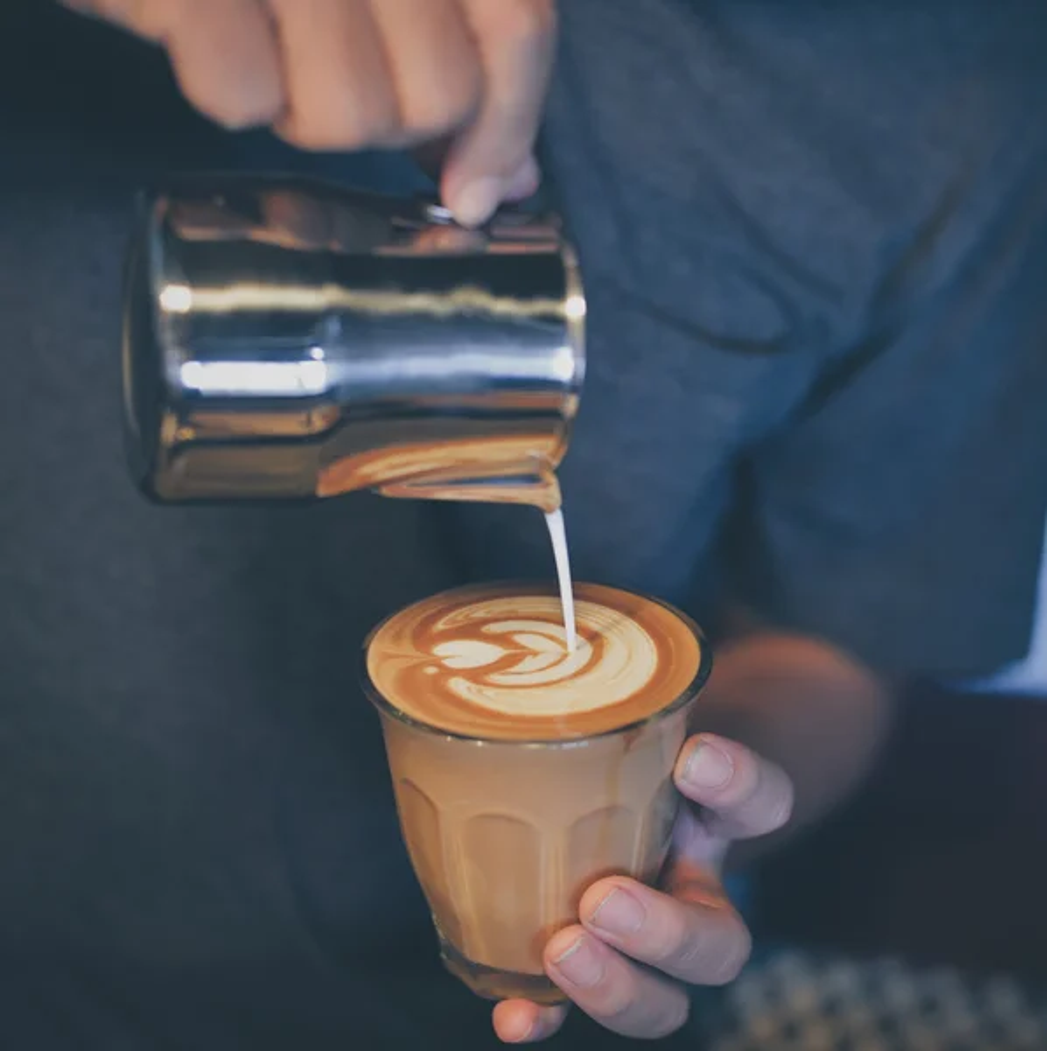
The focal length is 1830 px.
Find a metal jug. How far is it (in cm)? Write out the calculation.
Position in the image: (347, 347)
Edges: (126, 326), (582, 368)
Size in the image = √((582 - 126)² + (368 - 326)²) = 458 px
Physical size ≈ 10.1 cm
Depth = focal length × physical size / size in the image = 1830 × 10.1 / 458 = 40.4 cm
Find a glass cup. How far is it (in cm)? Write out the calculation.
Position in the image: (529, 831)
Edges: (428, 901), (708, 673)
Size in the image = √((708 - 428)² + (901 - 673)²) = 361 px
Physical size ≈ 9.2 cm
Depth = focal length × physical size / size in the image = 1830 × 9.2 / 361 = 46.6 cm
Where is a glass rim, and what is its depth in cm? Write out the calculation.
Position in the image: (538, 741)
Edges: (363, 685), (709, 671)
Size in the image = √((709 - 363)² + (685 - 671)²) = 346 px
Physical size ≈ 8.7 cm
Depth = focal length × physical size / size in the image = 1830 × 8.7 / 346 = 46.0 cm
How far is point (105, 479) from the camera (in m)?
0.574
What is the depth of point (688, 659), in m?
0.480
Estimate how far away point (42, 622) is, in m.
0.587
